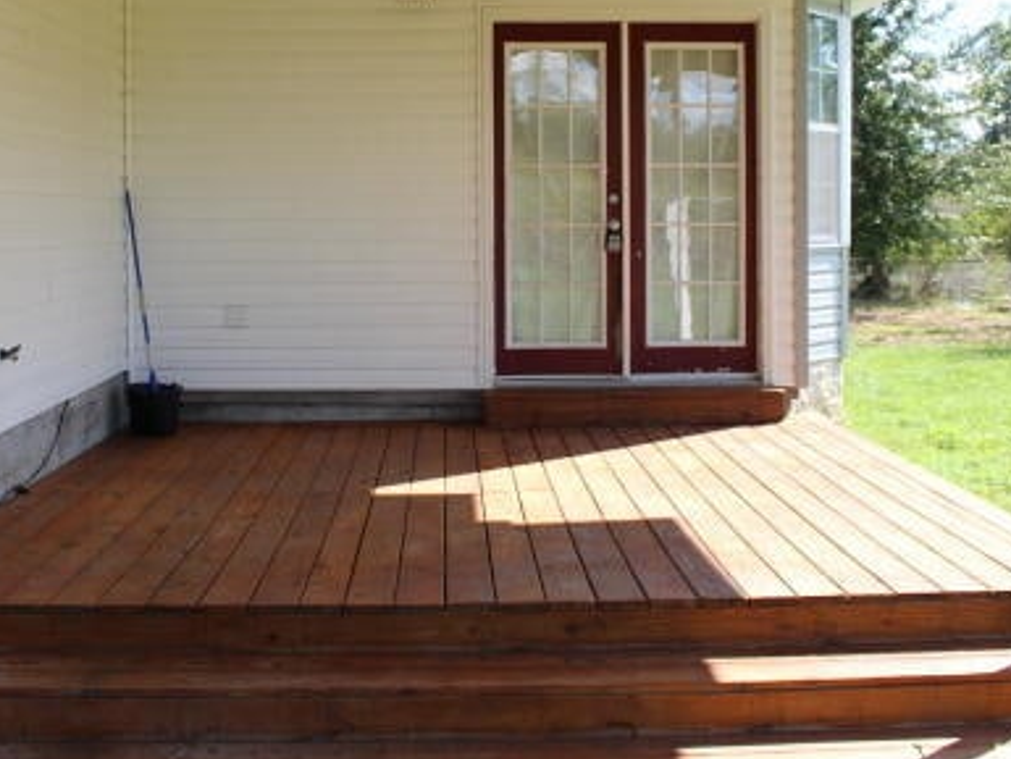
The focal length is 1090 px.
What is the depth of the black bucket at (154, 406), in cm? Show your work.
Opposite edges: (127, 407), (182, 407)
Physical size ≈ 27.2 cm
Size in pixels = 182 − 127 = 55 px
Depth = focal length × physical size ÷ size in pixels = 1090 × 27.2 ÷ 55 = 539.1 cm
